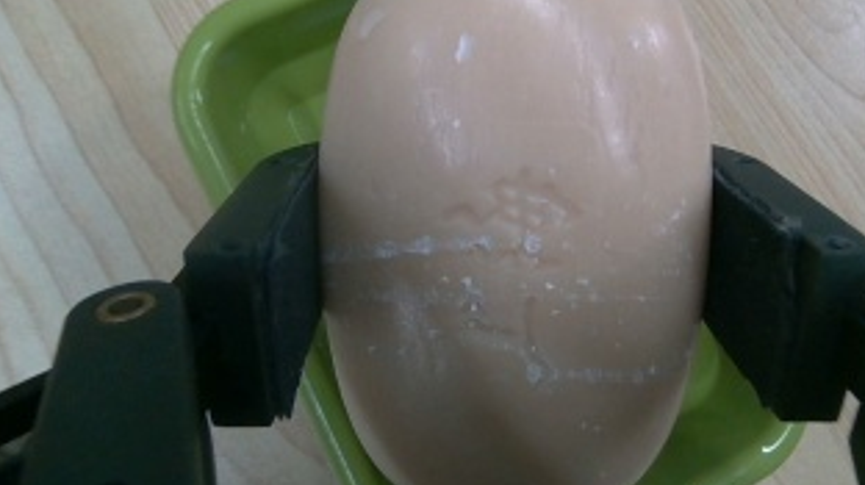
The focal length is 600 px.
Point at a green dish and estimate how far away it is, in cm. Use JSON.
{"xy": [256, 51], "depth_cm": 12.1}
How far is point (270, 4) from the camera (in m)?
0.12
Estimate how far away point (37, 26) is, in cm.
14.5
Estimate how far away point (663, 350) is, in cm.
8.4
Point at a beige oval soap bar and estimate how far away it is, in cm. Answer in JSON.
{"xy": [517, 170], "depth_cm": 7.8}
